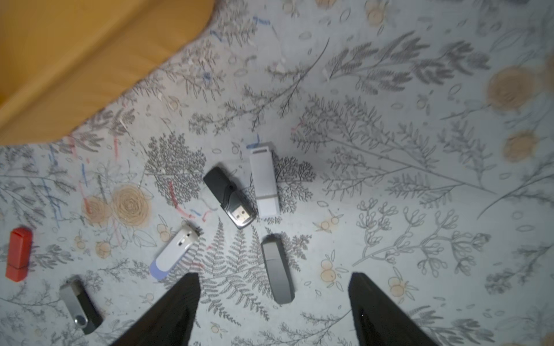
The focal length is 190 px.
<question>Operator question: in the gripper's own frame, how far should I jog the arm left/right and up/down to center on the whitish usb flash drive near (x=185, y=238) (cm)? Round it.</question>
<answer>left: 8 cm and down: 4 cm</answer>
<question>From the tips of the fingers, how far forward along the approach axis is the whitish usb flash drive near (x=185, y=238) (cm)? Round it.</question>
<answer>about 7 cm</answer>
